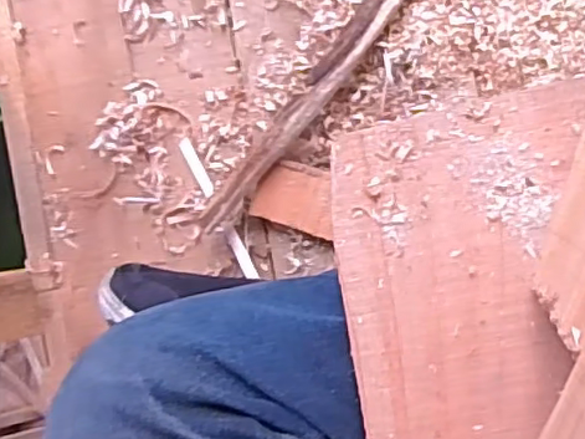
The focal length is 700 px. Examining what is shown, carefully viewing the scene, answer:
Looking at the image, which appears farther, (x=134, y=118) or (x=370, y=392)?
(x=134, y=118)

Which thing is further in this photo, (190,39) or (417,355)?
(190,39)

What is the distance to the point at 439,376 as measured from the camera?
0.327 metres

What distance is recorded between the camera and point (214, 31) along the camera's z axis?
56.5 centimetres

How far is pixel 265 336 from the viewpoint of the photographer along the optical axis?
37.1 cm

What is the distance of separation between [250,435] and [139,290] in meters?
0.173

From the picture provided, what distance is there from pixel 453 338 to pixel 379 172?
8.7cm

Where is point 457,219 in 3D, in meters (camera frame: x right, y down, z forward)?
(0.079, 0.000, 0.326)

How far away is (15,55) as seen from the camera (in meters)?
0.609

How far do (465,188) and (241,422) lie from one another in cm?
14.8

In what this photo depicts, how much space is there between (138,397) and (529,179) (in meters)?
0.203

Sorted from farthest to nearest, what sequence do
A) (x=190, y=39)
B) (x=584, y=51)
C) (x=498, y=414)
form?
(x=190, y=39)
(x=584, y=51)
(x=498, y=414)

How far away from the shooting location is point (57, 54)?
1.976 feet

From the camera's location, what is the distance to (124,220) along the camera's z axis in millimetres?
591

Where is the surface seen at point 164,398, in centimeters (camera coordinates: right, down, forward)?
(-5.4, 8.0, 34.6)

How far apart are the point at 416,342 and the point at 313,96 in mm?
242

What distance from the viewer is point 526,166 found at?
31.5 cm

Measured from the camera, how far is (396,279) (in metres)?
0.336

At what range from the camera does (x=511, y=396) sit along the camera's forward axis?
31.5 centimetres

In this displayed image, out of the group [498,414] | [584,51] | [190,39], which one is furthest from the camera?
[190,39]

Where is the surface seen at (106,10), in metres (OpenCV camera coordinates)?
(-0.137, -0.163, 0.584)

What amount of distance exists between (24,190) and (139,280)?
16.8 cm

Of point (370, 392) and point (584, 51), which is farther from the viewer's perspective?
point (584, 51)
